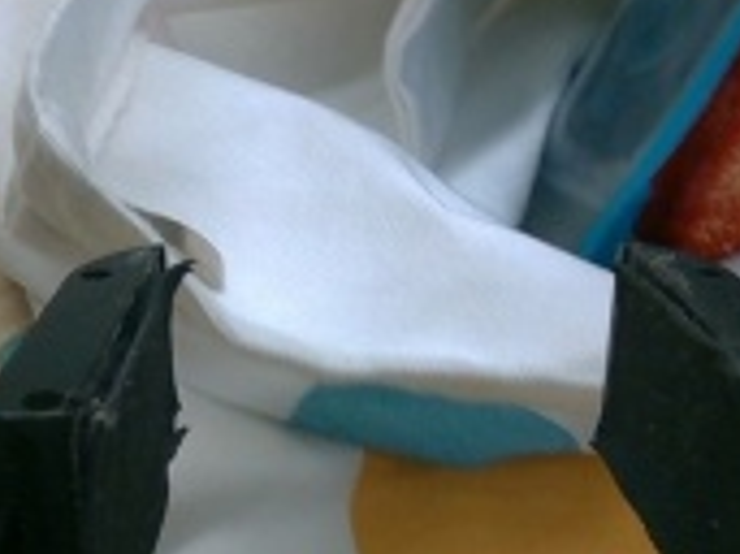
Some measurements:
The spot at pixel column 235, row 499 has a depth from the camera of 177 mm.
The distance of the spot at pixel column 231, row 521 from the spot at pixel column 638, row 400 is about 101 mm.
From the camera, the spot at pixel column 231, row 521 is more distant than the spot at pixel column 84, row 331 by 93 mm.
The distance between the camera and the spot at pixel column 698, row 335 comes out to 86 mm.
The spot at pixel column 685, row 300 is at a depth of 90 mm.
